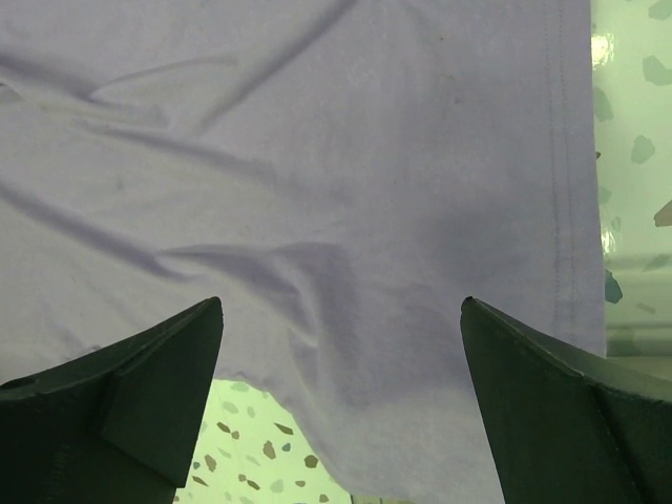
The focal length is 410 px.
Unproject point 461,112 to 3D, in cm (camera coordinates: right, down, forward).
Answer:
(6.6, -8.2, 23.2)

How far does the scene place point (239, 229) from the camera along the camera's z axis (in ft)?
0.97

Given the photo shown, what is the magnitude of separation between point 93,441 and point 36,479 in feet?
0.04

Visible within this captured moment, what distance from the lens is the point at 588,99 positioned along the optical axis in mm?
213

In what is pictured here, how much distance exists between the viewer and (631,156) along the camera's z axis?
21.6 centimetres

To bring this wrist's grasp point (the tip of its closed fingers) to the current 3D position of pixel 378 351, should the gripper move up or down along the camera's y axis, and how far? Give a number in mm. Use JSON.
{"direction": "down", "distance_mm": 46}

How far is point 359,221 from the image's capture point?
0.27m

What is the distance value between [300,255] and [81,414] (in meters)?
0.22

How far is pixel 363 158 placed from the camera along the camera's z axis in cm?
25.5

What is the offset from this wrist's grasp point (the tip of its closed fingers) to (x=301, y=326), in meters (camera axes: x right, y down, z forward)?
(-0.030, 0.033, 0.160)

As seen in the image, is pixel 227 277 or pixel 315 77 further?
pixel 227 277

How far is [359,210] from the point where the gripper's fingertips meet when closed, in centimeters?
12.7

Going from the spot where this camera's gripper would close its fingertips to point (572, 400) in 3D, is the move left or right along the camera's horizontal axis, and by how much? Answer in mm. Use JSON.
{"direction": "right", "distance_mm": 45}

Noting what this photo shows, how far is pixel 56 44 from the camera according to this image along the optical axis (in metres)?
0.29

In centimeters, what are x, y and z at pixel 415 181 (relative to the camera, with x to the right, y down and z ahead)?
(4.3, -4.7, 25.1)

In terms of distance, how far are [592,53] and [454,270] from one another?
137 mm

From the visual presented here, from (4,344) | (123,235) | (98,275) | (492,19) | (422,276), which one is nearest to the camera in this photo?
(492,19)

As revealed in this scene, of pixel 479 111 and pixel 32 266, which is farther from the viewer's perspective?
pixel 32 266

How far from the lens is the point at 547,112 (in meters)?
0.22

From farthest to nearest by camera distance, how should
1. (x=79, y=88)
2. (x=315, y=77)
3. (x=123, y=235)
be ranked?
(x=123, y=235) → (x=79, y=88) → (x=315, y=77)

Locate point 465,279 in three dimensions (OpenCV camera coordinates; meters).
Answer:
(0.077, 0.014, 0.263)

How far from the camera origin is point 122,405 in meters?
0.08

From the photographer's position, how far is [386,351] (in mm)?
281

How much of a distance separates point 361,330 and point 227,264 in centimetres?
11.1

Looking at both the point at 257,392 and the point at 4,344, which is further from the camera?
the point at 4,344

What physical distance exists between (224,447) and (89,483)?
341 millimetres

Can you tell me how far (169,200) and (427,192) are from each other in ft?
0.61
